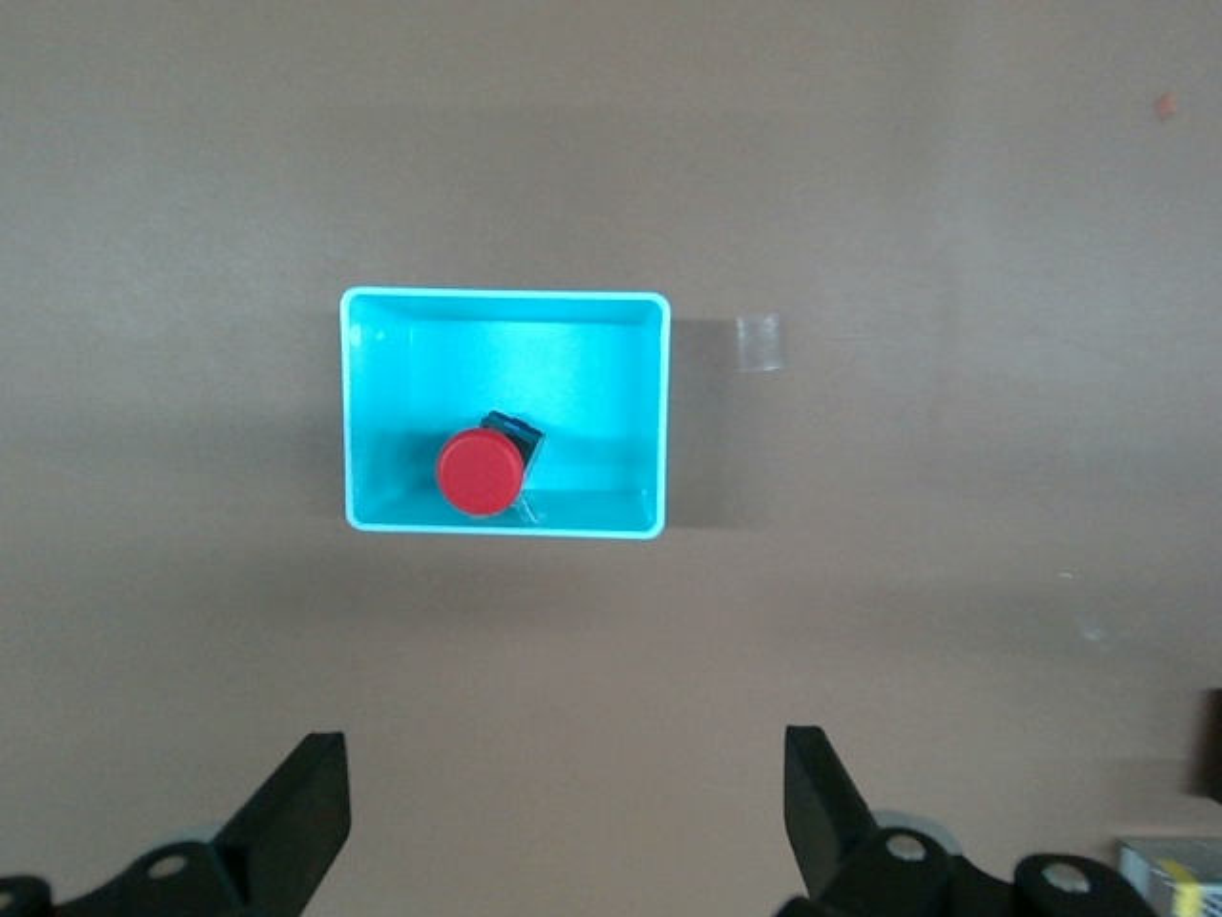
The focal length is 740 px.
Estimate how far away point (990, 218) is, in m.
0.377
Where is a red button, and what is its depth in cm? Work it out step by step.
Location: (482, 469)
Opposite edges: (436, 471), (524, 471)
Apparent size = 524 - 436 = 88 px
Physical size ≈ 3.8 cm
Depth = focal length * physical size / apparent size = 740 * 3.8 / 88 = 32.0 cm
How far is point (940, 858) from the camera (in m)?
0.102
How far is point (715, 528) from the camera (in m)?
0.402
